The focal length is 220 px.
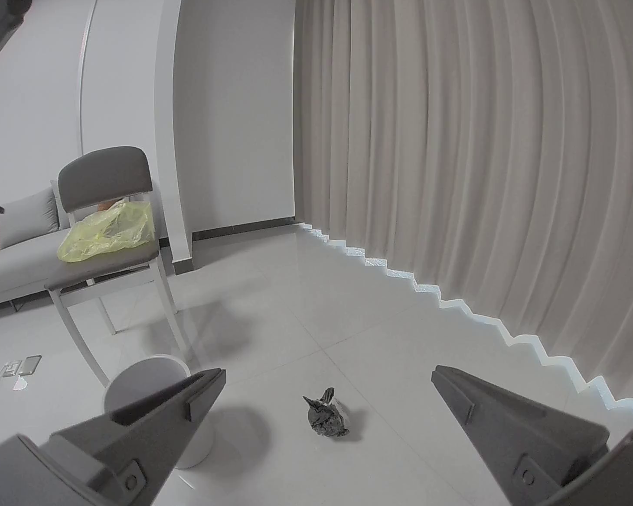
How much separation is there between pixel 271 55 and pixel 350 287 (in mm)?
2354

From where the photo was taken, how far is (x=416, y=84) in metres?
0.96

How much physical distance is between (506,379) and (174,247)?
1873mm

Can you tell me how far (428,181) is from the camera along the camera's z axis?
1045 mm

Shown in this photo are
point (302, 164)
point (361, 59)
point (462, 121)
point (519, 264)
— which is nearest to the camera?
point (519, 264)

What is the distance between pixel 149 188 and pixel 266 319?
0.76 metres

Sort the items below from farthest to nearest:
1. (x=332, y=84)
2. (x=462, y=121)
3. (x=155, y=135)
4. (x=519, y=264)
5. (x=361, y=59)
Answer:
(x=332, y=84)
(x=361, y=59)
(x=155, y=135)
(x=462, y=121)
(x=519, y=264)

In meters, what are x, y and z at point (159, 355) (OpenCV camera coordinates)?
(-0.394, 0.253, 0.465)

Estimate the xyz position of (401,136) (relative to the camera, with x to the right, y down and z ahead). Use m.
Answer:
(0.459, -0.638, 1.104)

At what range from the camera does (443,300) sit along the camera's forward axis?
3.445ft

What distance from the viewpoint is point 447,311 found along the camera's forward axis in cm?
100.1

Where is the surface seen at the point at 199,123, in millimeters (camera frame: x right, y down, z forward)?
(-1061, -1169, 1752)

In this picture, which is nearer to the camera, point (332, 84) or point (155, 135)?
point (155, 135)

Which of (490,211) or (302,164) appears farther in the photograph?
(302,164)

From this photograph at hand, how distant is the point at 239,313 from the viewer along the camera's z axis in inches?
40.53

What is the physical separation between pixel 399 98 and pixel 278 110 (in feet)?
4.75

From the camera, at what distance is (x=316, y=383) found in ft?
2.20

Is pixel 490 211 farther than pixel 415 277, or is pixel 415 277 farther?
pixel 415 277

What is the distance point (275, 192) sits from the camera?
2.33 meters

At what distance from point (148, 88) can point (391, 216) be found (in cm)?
221.4

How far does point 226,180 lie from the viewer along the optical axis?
2052mm

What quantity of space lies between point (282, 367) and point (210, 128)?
6.789ft

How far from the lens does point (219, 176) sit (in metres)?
2.00
